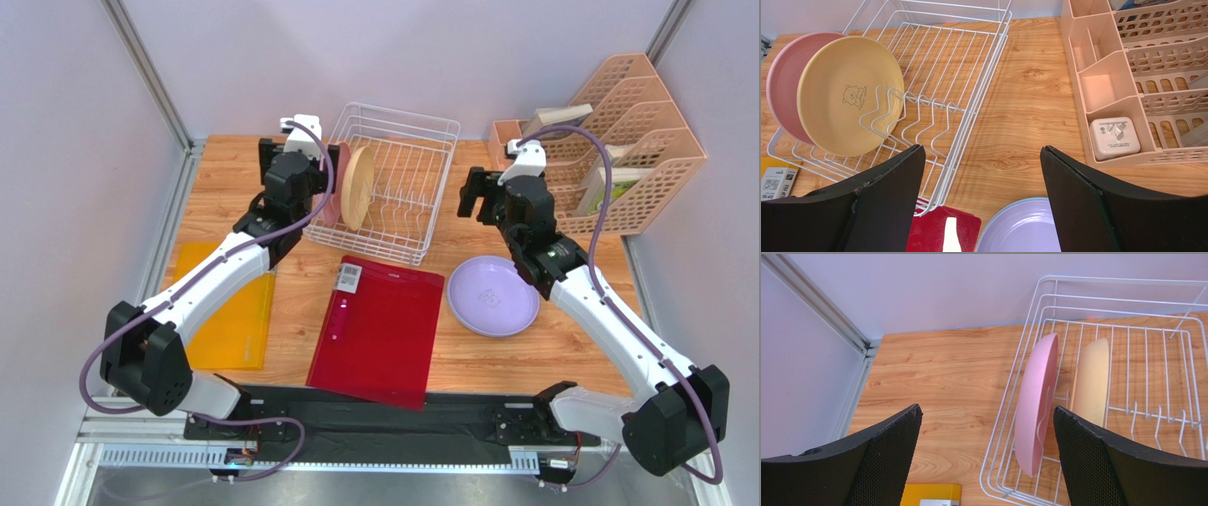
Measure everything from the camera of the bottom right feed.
1. What's the spacing between the jaw tips and the tan-yellow plate at <1092, 382>? A rough figure will do. Tell me briefly.
The straight-line distance between the gripper tips and the tan-yellow plate at <1092, 382> is 130 millimetres.
2. What's the spacing between the jaw tips and the pink plate at <1036, 407>? A rough figure will do. Tell me briefly.
The straight-line distance between the gripper tips and the pink plate at <1036, 407> is 93 millimetres.
